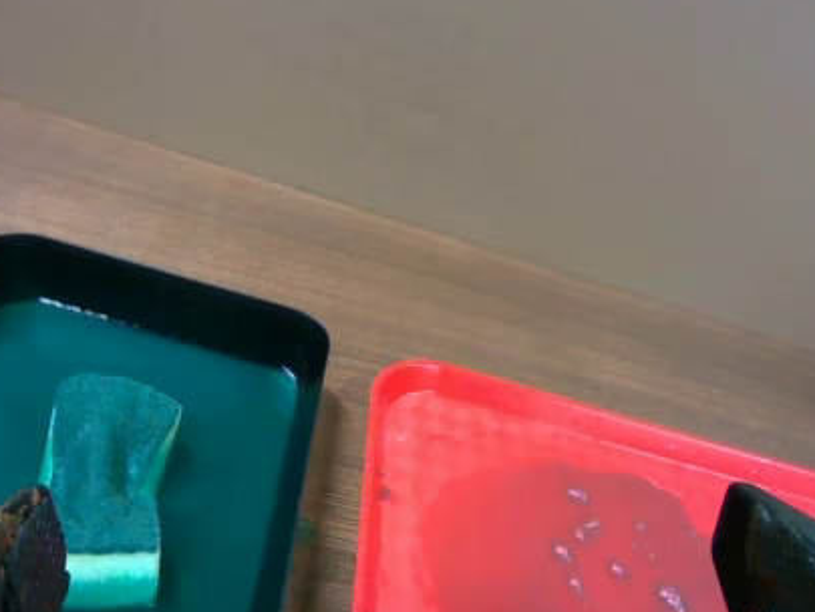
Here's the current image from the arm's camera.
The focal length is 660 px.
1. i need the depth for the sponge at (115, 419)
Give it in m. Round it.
0.28 metres.
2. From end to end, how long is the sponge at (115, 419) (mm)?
94 millimetres.
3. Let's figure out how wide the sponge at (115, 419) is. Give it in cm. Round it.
4 centimetres.
